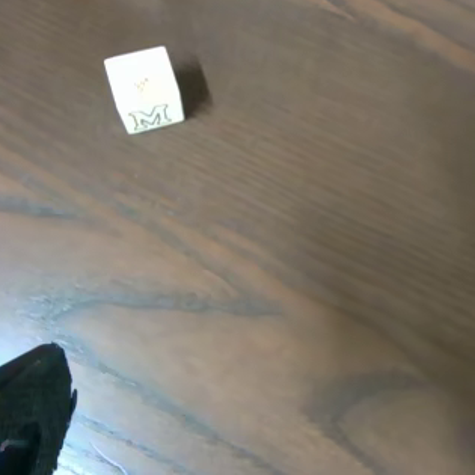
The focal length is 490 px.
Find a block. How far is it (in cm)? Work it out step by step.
Position in the image: (140, 73)
Opposite edges: (135, 53), (154, 129)
Apparent size = √((154 - 135)² + (129 - 53)²) = 78 px
Actual size ≈ 3.9 cm
Distance = focal length × actual size / apparent size = 490 × 3.9 / 78 = 24.5 cm
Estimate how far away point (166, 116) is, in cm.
25.3
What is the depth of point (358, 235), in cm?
26.1
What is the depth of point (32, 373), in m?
0.085
